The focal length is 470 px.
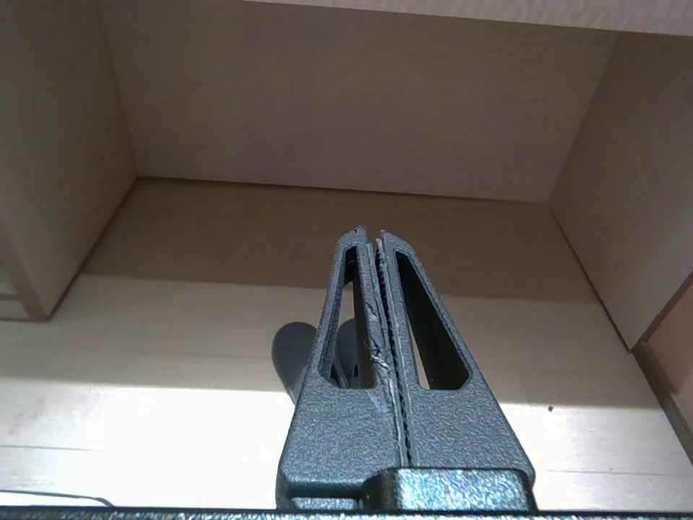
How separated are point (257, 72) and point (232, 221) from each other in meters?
0.361

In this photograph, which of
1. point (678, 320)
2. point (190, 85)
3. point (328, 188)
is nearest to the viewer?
point (678, 320)

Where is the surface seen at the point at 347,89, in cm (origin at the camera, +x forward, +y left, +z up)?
(112.6, -0.2, 41.1)

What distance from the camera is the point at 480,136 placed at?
1202 mm

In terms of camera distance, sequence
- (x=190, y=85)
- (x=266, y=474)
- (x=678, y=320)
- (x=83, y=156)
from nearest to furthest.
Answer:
(x=266, y=474), (x=678, y=320), (x=83, y=156), (x=190, y=85)

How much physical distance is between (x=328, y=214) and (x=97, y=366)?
0.638 m

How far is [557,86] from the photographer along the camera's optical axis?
1118mm

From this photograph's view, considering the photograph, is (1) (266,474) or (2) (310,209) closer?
(1) (266,474)

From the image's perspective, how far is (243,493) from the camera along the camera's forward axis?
0.702m

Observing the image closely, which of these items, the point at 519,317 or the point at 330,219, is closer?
the point at 519,317

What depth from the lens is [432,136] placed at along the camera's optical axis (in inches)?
47.47

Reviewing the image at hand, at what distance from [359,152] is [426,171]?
191 millimetres

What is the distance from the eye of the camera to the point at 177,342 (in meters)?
0.894

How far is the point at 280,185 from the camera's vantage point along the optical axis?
1299 mm

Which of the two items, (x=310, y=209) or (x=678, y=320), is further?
(x=310, y=209)

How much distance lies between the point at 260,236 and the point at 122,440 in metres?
0.547

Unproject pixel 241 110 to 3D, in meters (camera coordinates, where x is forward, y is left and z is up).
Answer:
(1.163, 0.263, 0.374)

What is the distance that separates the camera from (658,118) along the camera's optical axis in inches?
35.88

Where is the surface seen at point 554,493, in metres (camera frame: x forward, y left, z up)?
(0.737, -0.327, -0.368)

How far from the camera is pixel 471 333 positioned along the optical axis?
3.164 feet

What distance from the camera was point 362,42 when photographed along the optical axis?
1060mm

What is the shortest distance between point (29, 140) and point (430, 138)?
0.875 metres

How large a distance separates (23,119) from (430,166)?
91.2 centimetres
